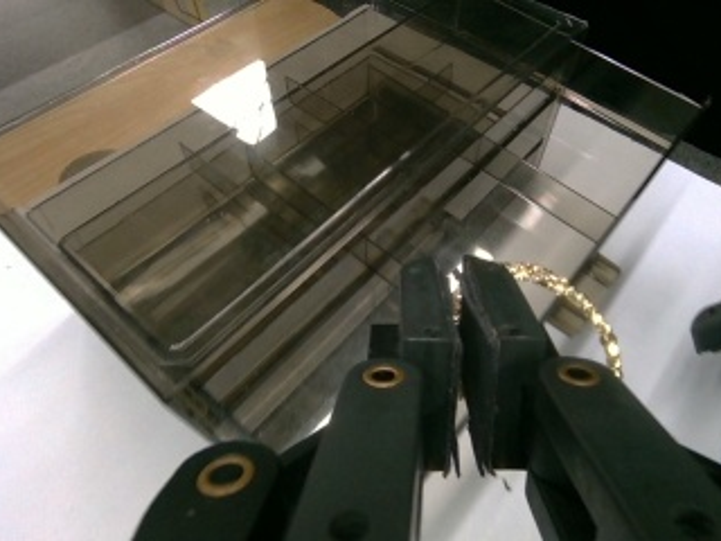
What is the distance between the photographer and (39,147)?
197mm

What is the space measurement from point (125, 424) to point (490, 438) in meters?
0.203

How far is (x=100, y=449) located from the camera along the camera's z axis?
0.225 meters

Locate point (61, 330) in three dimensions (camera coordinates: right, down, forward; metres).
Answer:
(-0.150, 0.030, 0.258)

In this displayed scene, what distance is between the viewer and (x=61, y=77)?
4.669 ft

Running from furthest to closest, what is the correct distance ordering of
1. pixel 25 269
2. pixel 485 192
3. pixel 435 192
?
pixel 25 269, pixel 485 192, pixel 435 192

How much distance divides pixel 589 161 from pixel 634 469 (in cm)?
30.5

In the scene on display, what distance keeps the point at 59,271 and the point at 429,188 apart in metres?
0.126

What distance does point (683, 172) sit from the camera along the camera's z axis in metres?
0.307

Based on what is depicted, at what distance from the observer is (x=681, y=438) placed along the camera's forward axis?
8.56 inches

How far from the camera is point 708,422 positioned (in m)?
0.220

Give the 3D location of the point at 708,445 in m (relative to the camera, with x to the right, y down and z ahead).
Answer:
(0.163, 0.082, 0.215)

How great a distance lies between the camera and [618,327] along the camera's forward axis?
24.9cm

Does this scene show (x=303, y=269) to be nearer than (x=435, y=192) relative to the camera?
Yes

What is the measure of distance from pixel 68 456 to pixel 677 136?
30.6cm

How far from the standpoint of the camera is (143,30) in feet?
5.074

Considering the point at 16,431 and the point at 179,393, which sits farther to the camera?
the point at 16,431

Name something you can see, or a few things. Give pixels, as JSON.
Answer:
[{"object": "gold ring", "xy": [591, 316]}, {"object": "smoky compartment box", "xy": [294, 183]}]
